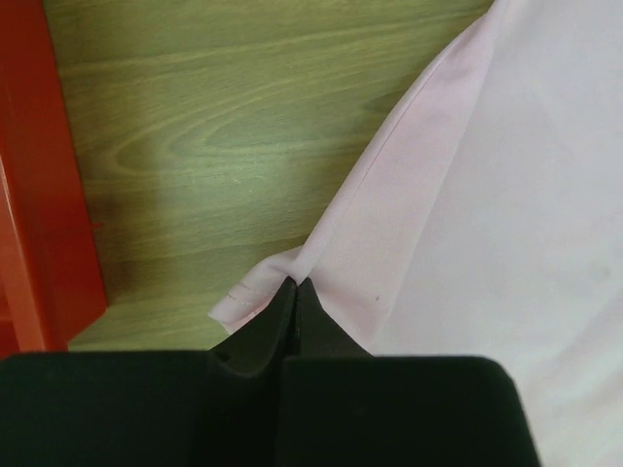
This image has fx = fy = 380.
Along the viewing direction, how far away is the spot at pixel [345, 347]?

about 8.1 cm

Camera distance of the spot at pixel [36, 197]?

about 18.2 cm

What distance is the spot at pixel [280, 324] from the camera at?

about 9.6 cm

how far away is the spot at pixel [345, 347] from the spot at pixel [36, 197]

about 17.9 cm

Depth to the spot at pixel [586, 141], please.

about 21.4 cm

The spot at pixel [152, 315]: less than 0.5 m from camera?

yes

